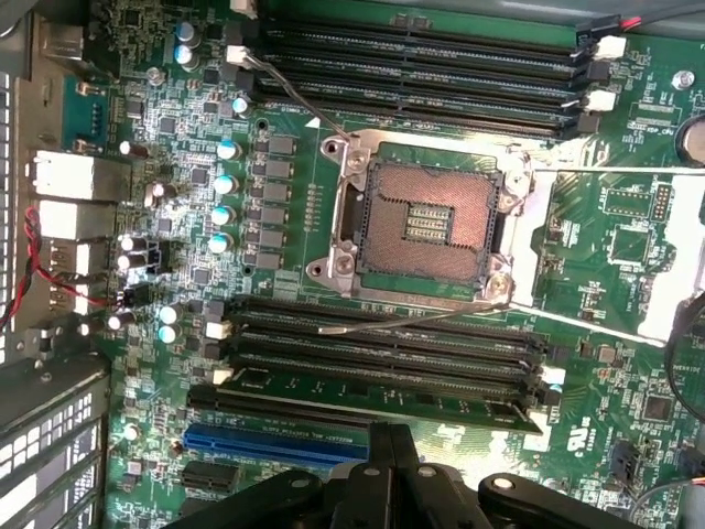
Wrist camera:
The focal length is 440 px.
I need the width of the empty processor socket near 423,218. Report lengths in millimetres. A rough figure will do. about 58 millimetres
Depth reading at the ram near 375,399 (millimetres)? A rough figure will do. about 189 millimetres
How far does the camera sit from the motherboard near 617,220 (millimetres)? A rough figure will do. about 195 millimetres
